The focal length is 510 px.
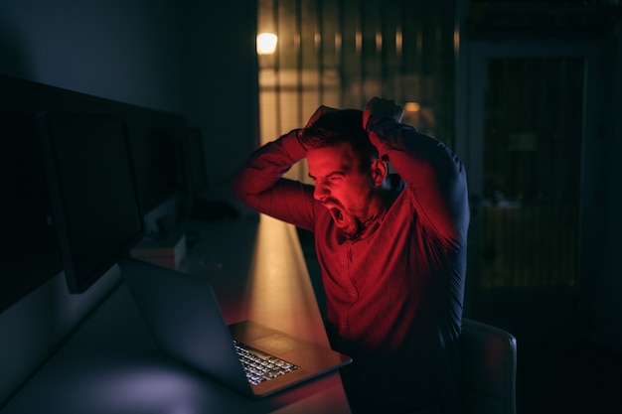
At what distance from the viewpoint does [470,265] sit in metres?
3.75

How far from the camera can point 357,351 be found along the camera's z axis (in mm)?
1471

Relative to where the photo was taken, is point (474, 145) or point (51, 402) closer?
point (51, 402)

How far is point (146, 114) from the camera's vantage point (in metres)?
2.32

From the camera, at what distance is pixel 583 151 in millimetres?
3691

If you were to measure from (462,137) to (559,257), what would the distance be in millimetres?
1247

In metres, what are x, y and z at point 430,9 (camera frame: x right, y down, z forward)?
(0.84, -1.38, 3.54)

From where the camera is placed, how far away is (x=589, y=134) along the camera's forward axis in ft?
12.1

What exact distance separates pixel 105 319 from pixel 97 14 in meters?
1.10

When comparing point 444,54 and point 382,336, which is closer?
point 382,336

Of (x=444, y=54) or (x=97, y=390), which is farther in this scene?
(x=444, y=54)

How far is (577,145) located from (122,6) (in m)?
3.24

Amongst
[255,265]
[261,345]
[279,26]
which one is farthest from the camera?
[279,26]

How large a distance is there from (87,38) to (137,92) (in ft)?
2.26

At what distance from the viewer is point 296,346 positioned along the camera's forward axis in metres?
1.21

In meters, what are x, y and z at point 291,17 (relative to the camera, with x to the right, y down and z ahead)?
(-0.13, -1.31, 3.50)

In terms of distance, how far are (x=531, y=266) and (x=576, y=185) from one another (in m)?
0.70

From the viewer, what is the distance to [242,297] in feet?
5.54

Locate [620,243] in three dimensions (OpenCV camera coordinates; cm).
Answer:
(213, 25, 350)

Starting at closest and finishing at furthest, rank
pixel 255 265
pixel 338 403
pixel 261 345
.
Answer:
1. pixel 338 403
2. pixel 261 345
3. pixel 255 265

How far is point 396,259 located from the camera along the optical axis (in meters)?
1.42

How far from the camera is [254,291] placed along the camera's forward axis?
1.76 m

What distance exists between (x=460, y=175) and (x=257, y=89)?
255cm
